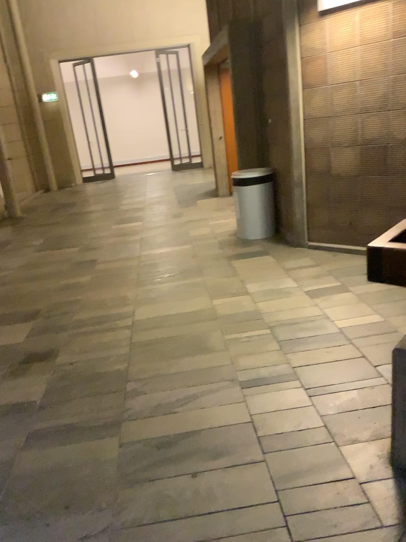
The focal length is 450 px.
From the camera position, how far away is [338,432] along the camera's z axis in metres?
1.89

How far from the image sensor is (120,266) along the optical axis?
14.6 ft

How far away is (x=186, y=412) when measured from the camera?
7.05 feet

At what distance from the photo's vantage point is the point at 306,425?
1.96m

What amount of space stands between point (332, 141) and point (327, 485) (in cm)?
302

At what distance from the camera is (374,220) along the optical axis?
3873 millimetres

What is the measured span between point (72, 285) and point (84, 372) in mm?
1592

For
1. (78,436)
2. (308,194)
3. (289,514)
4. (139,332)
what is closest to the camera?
(289,514)

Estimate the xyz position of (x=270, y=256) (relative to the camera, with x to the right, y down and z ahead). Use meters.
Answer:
(0.65, -0.08, 4.26)

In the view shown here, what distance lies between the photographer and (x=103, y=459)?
6.25ft

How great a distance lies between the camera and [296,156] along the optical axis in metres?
4.16

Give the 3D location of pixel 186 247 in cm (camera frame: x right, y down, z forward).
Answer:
(-17, -19, 482)

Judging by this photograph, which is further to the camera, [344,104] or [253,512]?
[344,104]

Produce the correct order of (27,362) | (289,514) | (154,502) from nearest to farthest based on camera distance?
(289,514), (154,502), (27,362)

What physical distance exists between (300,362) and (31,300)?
7.94 feet

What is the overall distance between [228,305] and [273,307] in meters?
0.33

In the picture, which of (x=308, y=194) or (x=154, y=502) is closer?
(x=154, y=502)

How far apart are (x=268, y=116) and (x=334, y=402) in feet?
11.5

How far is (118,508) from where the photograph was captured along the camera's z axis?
1651 mm

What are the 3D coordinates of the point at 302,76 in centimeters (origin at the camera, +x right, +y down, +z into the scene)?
(87, -163, 388)

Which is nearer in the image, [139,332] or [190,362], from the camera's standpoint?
[190,362]

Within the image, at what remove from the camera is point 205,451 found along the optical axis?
188cm

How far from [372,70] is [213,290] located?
2117 millimetres
